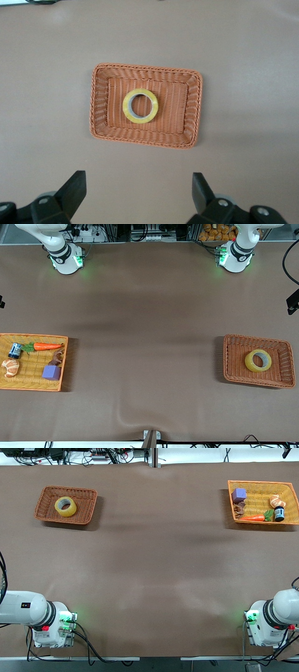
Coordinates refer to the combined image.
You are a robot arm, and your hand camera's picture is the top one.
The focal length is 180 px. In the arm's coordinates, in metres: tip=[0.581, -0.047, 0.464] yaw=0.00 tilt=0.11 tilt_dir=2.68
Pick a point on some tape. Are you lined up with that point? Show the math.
Tape: at (126, 106)
Going straight down, the gripper lands at: (161, 126)
Error right in the picture ≈ -0.111 m
Error up in the picture ≈ 0.072 m
Picture right, in the arm's axes = (cos(yaw), sin(yaw)) = (cos(0.00), sin(0.00)) = (1.000, 0.000)
Picture up, in the arm's axes = (-sin(yaw), cos(yaw)) = (0.000, 1.000)
Move = error right * picture right + error up * picture up = -0.111 * (1.000, 0.000) + 0.072 * (0.000, 1.000) = (-0.111, 0.072) m
New position = tip + move = (0.581, -0.047) + (-0.111, 0.072) = (0.470, 0.025) m
Length of the move = sqrt((-0.111)^2 + 0.072^2) = 0.132 m
Lined up (within 0.02 m)? 0.132 >= 0.02, so no
